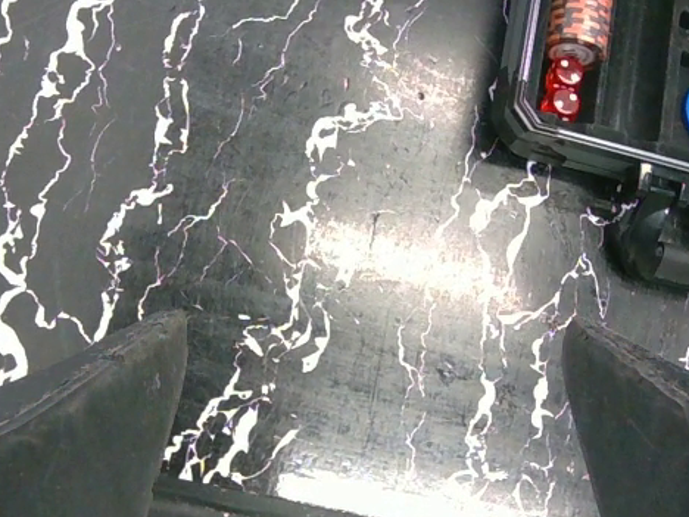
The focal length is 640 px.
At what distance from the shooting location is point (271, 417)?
1.165 feet

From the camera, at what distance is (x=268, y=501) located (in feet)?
1.171

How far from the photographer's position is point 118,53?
36.9cm

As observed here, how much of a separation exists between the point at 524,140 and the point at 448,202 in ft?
0.190

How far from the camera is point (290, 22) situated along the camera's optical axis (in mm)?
385

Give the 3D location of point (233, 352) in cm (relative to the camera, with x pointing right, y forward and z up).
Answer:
(-6.1, 35.7, -5.2)

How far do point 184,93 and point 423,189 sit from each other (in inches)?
5.89

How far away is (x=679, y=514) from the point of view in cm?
9.0

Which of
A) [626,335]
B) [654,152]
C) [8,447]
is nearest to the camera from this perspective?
[8,447]

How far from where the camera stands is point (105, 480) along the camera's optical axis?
10.8cm

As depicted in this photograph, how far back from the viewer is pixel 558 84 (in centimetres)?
37.4

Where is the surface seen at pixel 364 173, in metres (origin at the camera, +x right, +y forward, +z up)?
(0.012, 0.379, 0.051)

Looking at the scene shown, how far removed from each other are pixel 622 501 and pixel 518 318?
0.274 meters

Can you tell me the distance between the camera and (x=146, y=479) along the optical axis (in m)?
0.129

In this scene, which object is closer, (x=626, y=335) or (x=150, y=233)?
(x=150, y=233)

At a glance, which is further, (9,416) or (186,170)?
(186,170)

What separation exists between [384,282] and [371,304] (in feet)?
0.050

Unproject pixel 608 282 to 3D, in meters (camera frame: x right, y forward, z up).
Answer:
(0.166, 0.389, -0.015)

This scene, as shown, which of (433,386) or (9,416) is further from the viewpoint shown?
(433,386)

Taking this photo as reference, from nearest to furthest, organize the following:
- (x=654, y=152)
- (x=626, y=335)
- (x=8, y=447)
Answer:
(x=8, y=447)
(x=654, y=152)
(x=626, y=335)

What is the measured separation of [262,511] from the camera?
1.171 ft

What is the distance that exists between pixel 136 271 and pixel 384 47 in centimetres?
19.8

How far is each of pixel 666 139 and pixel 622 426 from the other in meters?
0.328
